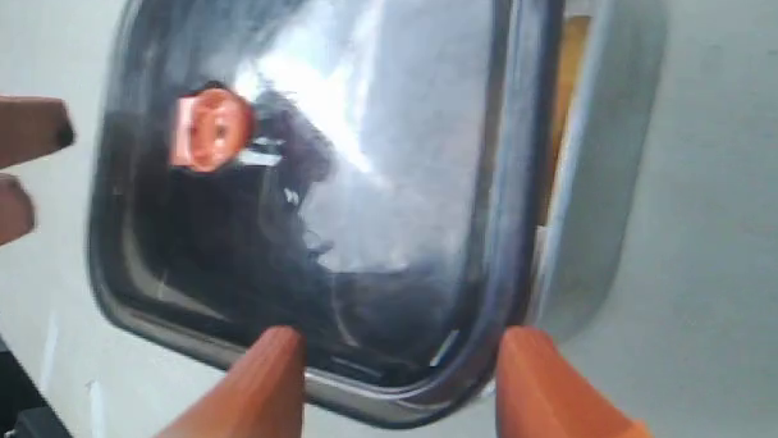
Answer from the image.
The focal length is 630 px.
gripper-frame in-plane TCP move to the lid: left by 2.2 cm, up by 3.1 cm
the lid camera range: 18.1 cm
